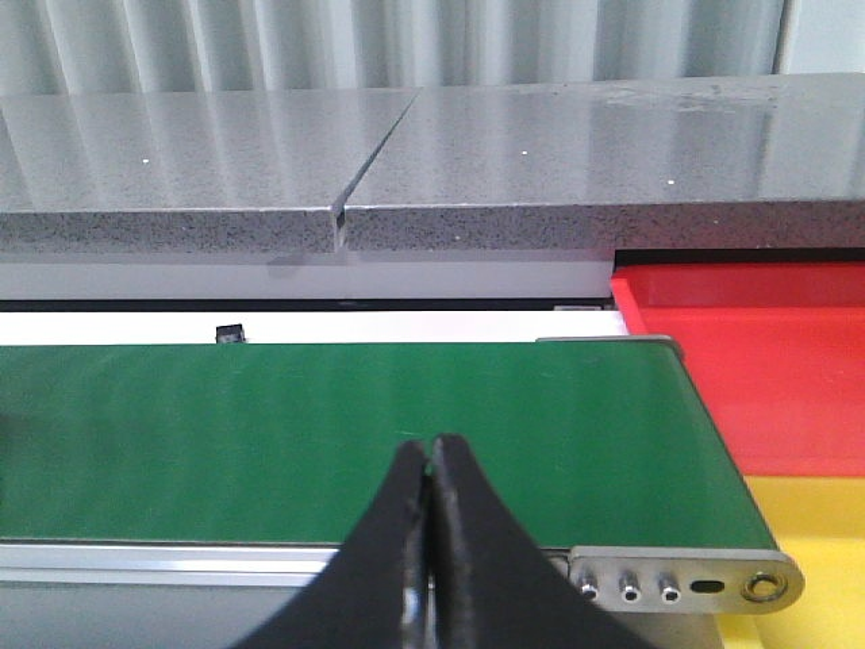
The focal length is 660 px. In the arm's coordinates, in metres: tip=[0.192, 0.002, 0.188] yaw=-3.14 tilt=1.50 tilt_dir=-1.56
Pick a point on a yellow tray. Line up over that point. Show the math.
Yellow tray: pixel (815, 514)
Where the gripper would land: below the image
Offset right in the image ≈ 0.167 m
Offset up in the image ≈ 0.162 m
Image right, in the arm's axes = (cos(yaw), sin(yaw)) = (cos(-3.14), sin(-3.14)) = (-1.000, -0.002)
Image up, in the arm's axes = (-sin(yaw), cos(yaw)) = (0.002, -1.000)
Move = offset right · image right + offset up · image up = 0.167 · (-1.000, -0.002) + 0.162 · (0.002, -1.000) = (-0.167, -0.162) m
Goal = tip + move = (0.192, 0.002) + (-0.167, -0.162) = (0.025, -0.160) m
Length of the move = √((-0.167)² + (-0.162)²) = 0.233 m
Lined up already (within 0.02 m)? 0.233 ≥ 0.02, so no
